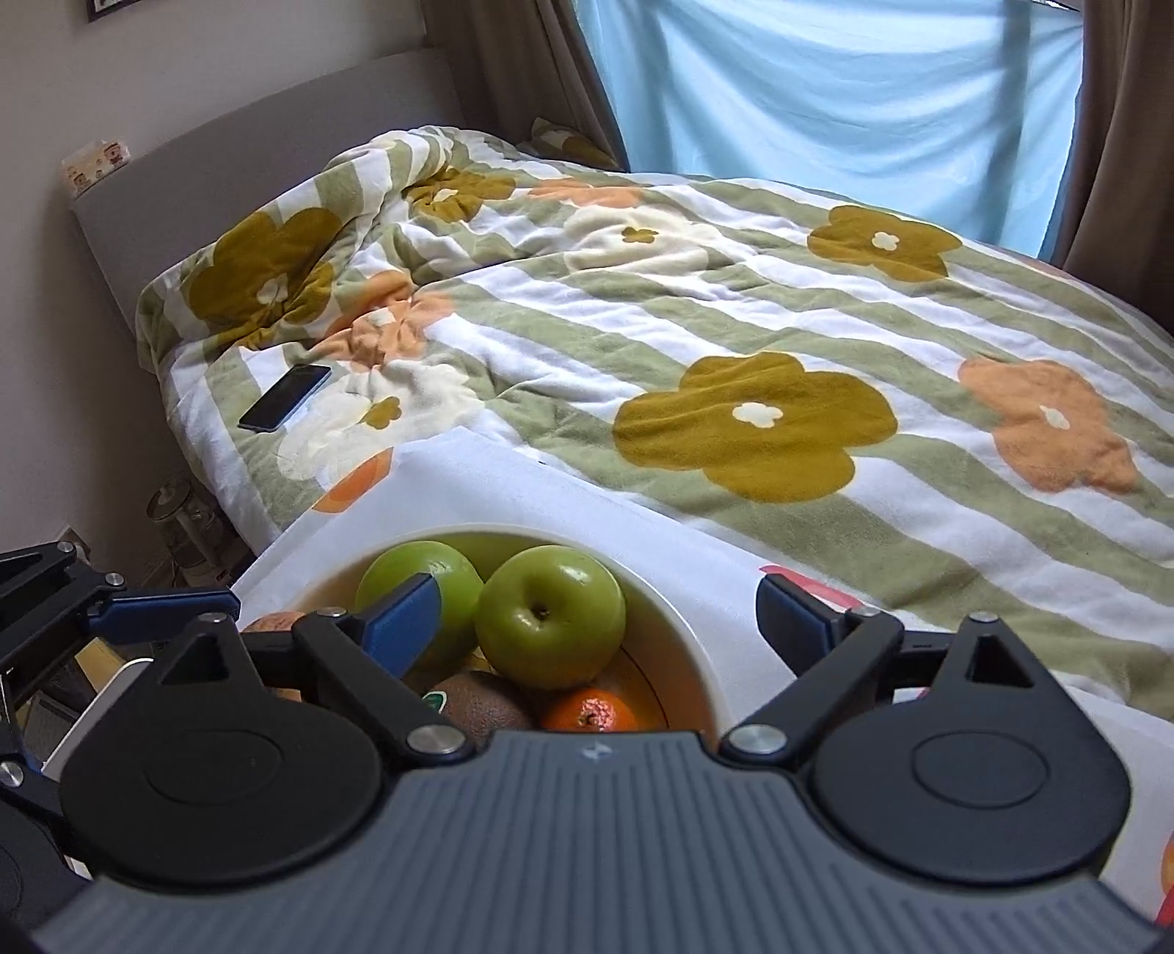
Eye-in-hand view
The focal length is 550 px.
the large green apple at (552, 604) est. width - 2.0in
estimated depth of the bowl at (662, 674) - 7.3in
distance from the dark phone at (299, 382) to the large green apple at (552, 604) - 27.3in
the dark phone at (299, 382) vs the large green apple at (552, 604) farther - the dark phone
